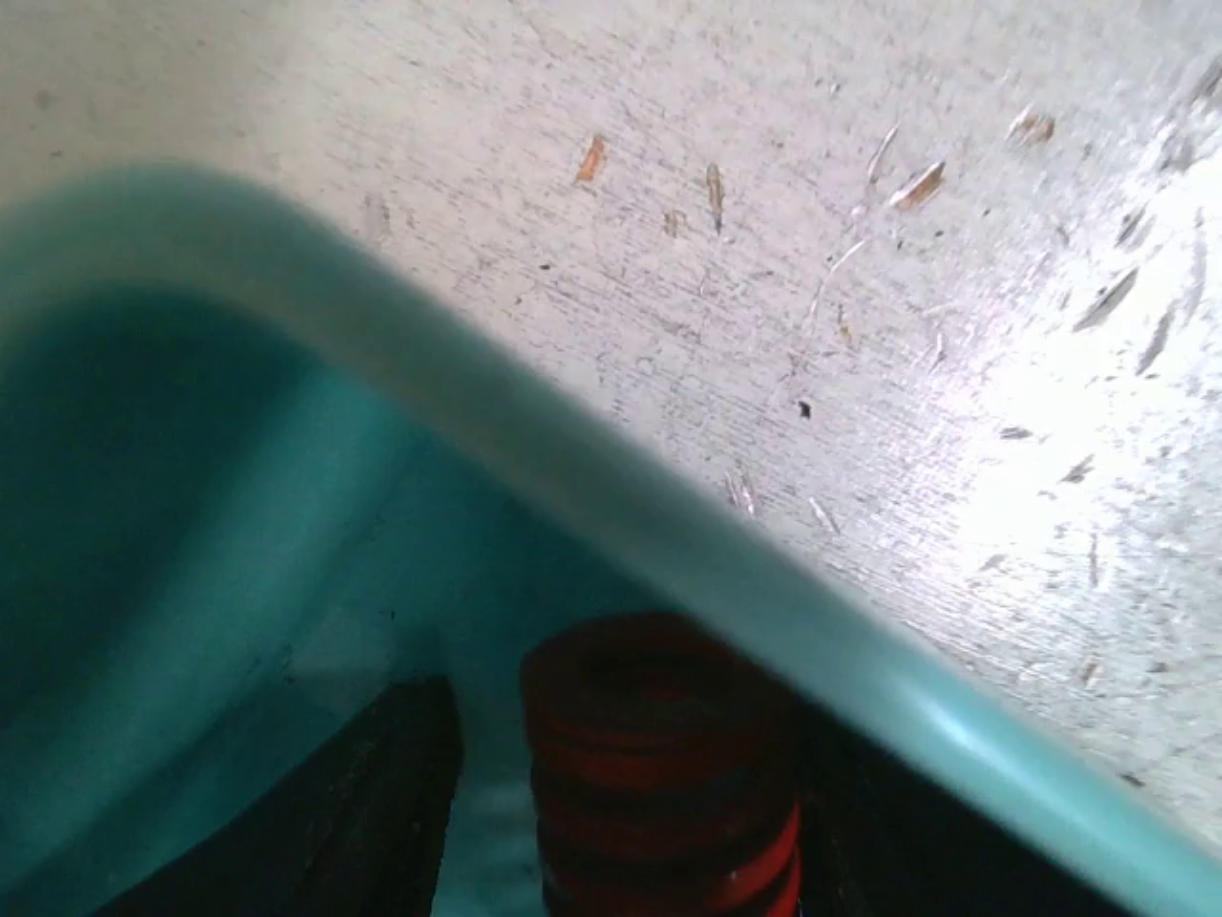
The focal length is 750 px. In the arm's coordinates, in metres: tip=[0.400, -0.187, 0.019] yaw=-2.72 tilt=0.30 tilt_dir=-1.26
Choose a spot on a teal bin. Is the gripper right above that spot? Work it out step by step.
Teal bin: at (291, 497)
Spot straight below the gripper: (629, 729)
Error right in the image: about -0.042 m
Error up in the image: about 0.030 m
Image right, in the arm's axes = (cos(yaw), sin(yaw)) = (cos(-2.72), sin(-2.72)) = (-0.912, -0.409)
Image up, in the arm's axes = (-sin(yaw), cos(yaw)) = (0.409, -0.912)
Move = error right * image right + error up * image up = -0.042 * (-0.912, -0.409) + 0.030 * (0.409, -0.912) = (0.051, -0.010) m
Goal = tip + move = (0.400, -0.187) + (0.051, -0.010) = (0.451, -0.197) m
Distance to move = sqrt(0.051^2 + (-0.010)^2) = 0.052 m
Lined up (within 0.02 m)? 0.052 >= 0.02, so no
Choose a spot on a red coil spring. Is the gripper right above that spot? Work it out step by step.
Red coil spring: at (663, 784)
Spot straight below the gripper: (629, 729)
Error right in the image: about 0.004 m
Error up in the image: about 0.001 m
Image right, in the arm's axes = (cos(yaw), sin(yaw)) = (cos(-2.72), sin(-2.72)) = (-0.912, -0.409)
Image up, in the arm's axes = (-sin(yaw), cos(yaw)) = (0.409, -0.912)
Move = error right * image right + error up * image up = 0.004 * (-0.912, -0.409) + 0.001 * (0.409, -0.912) = (-0.003, -0.003) m
Goal = tip + move = (0.400, -0.187) + (-0.003, -0.003) = (0.397, -0.190) m
Distance to move = sqrt((-0.003)^2 + (-0.003)^2) = 0.004 m
Lined up (within 0.02 m)? 0.004 < 0.02, so yes
